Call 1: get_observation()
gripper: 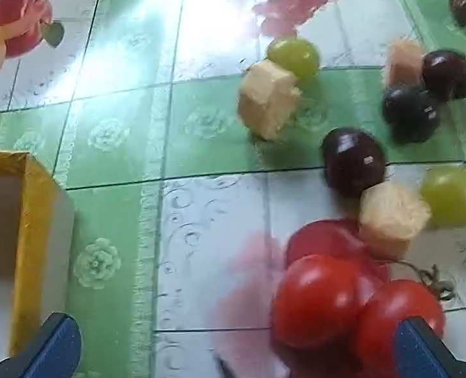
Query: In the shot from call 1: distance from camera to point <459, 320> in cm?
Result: 13.5 centimeters.
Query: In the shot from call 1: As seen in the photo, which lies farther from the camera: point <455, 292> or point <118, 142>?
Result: Point <118, 142>.
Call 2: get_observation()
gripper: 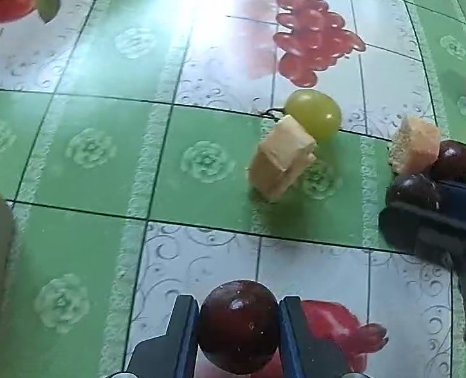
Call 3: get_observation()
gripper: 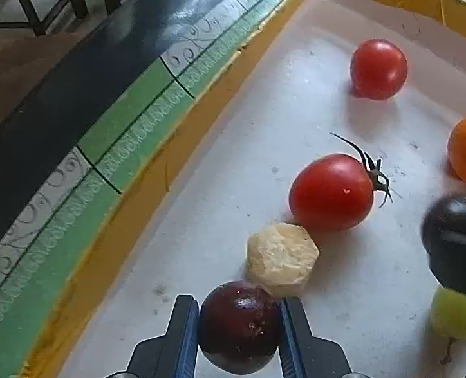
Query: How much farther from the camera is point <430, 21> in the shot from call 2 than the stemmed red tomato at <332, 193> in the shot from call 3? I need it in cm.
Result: 10.2 centimeters.
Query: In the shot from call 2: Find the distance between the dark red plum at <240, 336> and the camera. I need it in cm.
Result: 10.6 centimeters.
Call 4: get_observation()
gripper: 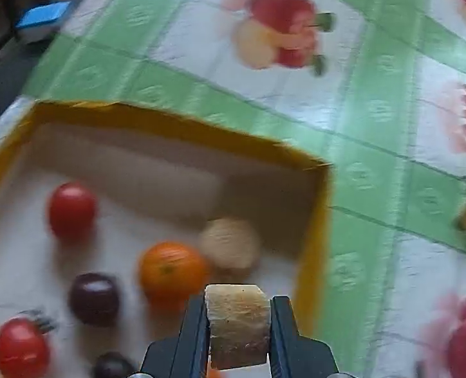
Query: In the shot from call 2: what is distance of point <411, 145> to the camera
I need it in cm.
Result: 16.8 centimeters.
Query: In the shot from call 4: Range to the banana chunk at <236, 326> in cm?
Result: 10.6 centimeters.
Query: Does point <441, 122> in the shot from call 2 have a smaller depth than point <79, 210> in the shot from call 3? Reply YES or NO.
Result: NO.
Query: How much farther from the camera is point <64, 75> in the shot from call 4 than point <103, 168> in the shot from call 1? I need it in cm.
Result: 7.9 centimeters.
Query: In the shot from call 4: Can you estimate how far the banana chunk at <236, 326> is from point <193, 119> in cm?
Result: 12.8 centimeters.
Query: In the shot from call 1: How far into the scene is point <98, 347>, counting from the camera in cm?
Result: 14.7 centimeters.
